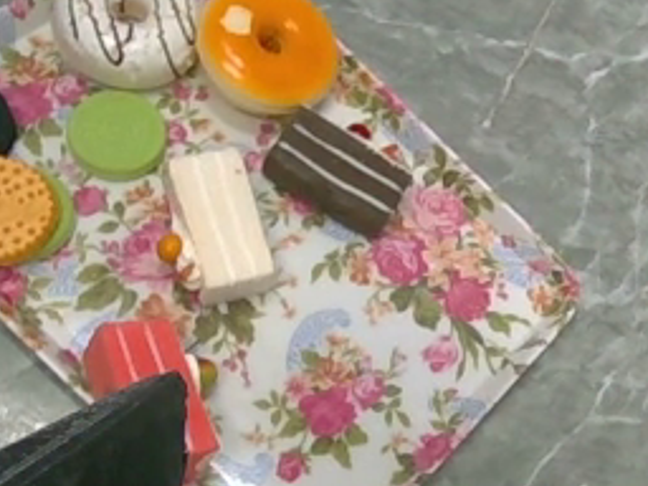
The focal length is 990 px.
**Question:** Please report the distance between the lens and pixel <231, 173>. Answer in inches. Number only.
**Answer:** 18.6

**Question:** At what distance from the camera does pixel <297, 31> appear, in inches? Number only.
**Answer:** 19.9

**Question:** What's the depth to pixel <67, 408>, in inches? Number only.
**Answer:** 17.8

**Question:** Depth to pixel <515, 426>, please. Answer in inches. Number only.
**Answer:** 18.9

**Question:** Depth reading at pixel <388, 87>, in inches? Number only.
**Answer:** 20.6

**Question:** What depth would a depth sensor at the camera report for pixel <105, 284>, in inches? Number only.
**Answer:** 18.6

